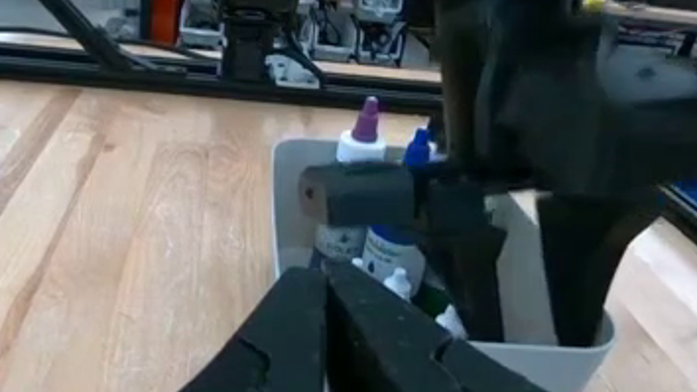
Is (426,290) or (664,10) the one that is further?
(664,10)

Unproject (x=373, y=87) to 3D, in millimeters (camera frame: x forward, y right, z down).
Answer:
(759, 26, -128)

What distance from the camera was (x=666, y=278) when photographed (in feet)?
1.624

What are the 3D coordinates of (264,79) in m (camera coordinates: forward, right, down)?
(0.701, -0.096, -0.130)

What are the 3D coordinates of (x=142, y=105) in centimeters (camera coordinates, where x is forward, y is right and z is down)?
(62.9, -21.3, -9.3)

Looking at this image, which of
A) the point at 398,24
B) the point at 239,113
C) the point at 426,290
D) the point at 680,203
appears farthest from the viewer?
the point at 398,24

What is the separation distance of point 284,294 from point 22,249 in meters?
0.356

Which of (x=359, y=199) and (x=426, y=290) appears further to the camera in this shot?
(x=426, y=290)

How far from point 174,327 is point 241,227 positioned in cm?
12.0

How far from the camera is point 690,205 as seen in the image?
58.9 centimetres

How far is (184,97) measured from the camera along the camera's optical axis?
671 millimetres

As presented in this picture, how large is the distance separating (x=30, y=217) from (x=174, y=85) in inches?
11.40

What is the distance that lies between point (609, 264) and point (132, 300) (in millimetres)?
248

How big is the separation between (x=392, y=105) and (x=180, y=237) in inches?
14.38

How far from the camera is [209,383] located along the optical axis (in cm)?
6.4

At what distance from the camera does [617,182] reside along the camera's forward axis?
0.702ft

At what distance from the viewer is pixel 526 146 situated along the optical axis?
0.245m

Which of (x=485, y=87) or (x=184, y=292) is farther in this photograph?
(x=184, y=292)

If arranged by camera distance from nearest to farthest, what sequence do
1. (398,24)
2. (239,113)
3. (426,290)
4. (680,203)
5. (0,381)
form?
(0,381) → (426,290) → (680,203) → (239,113) → (398,24)

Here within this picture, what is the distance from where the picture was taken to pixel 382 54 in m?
2.330

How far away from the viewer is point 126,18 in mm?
2605

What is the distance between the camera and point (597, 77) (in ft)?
0.726

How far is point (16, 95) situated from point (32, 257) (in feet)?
0.983
